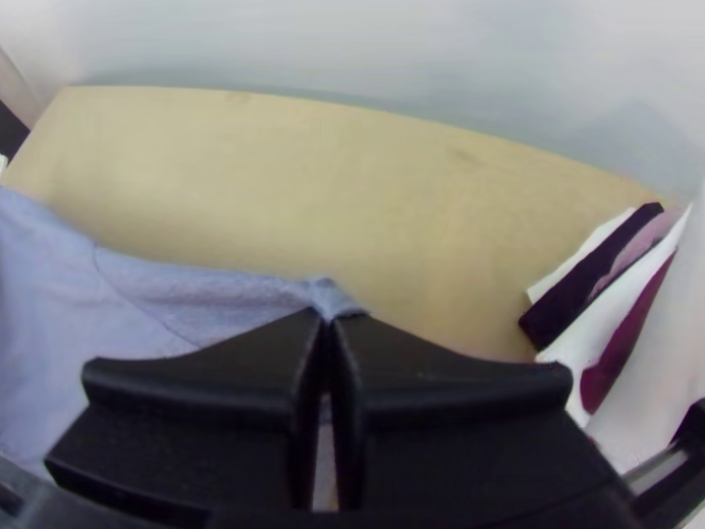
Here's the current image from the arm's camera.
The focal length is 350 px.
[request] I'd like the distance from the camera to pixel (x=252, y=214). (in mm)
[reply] 348 millimeters
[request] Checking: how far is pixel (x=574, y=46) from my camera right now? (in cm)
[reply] 25 centimeters
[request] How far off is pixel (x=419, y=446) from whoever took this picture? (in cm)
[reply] 4 centimeters
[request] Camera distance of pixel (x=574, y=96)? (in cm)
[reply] 31 centimeters
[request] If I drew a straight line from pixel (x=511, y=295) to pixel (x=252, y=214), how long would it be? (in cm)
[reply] 26 centimeters
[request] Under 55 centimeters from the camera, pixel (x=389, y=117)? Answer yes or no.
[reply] Yes
